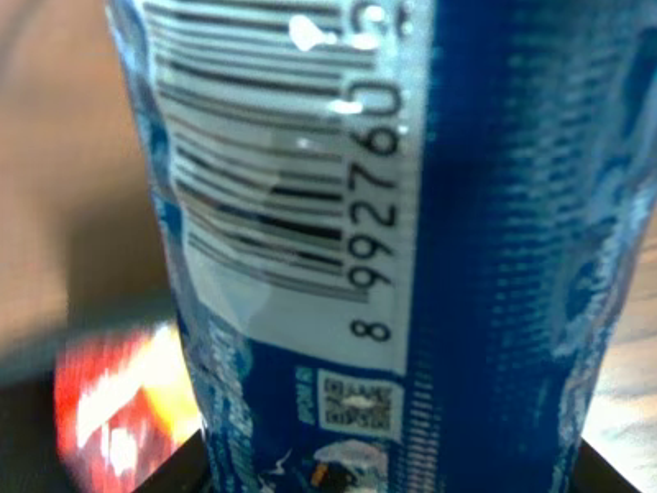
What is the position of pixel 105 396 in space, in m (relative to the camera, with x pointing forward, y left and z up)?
(0.264, 0.105, -0.072)

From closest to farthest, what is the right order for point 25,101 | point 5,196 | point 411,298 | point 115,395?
point 411,298 → point 115,395 → point 25,101 → point 5,196

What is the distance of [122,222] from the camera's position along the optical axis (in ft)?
0.933

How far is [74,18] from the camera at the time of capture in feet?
0.856

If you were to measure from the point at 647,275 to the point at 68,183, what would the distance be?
28.0cm

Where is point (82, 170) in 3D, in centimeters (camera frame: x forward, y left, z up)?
(28.4, 12.5, 3.9)

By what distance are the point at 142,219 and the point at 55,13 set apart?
0.344ft

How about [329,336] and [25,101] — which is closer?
[329,336]

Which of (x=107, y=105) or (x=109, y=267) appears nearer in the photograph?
(x=107, y=105)

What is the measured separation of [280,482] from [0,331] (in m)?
0.340

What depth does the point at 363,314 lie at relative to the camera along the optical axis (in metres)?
0.051

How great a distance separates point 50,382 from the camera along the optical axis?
28.3 cm

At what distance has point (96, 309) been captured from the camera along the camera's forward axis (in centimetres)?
30.8

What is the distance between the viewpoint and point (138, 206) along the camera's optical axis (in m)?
0.278

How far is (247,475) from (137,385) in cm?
21.1

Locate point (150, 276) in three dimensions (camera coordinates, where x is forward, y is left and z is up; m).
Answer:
(0.288, 0.092, -0.016)

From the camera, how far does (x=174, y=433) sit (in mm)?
252

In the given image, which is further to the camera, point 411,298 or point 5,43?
point 5,43

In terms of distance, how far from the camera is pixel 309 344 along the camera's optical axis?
0.054 metres

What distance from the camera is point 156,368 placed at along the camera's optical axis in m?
0.250

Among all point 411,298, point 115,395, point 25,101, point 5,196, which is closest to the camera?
point 411,298

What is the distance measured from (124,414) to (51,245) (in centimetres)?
10.7

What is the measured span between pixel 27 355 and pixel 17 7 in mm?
169
